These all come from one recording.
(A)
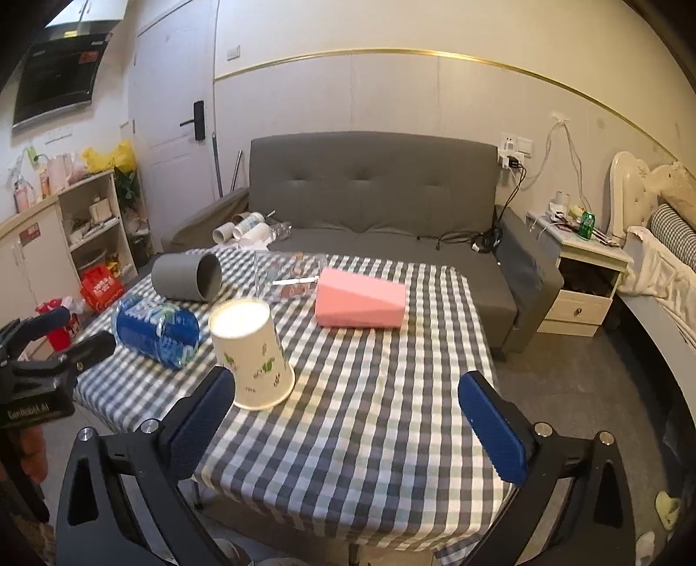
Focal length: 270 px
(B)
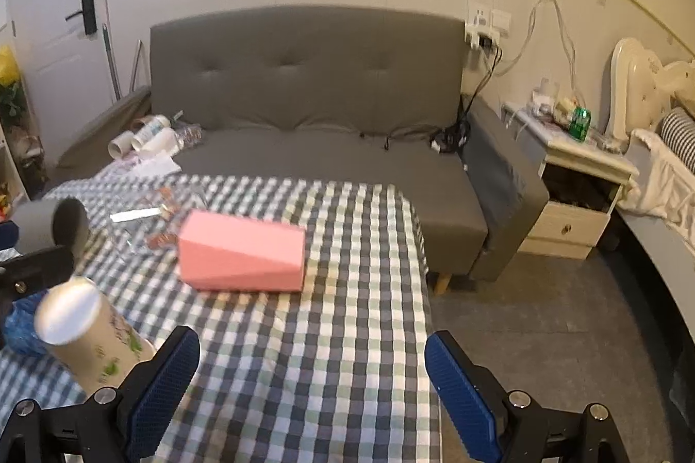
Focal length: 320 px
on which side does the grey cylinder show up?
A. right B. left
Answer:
B. left
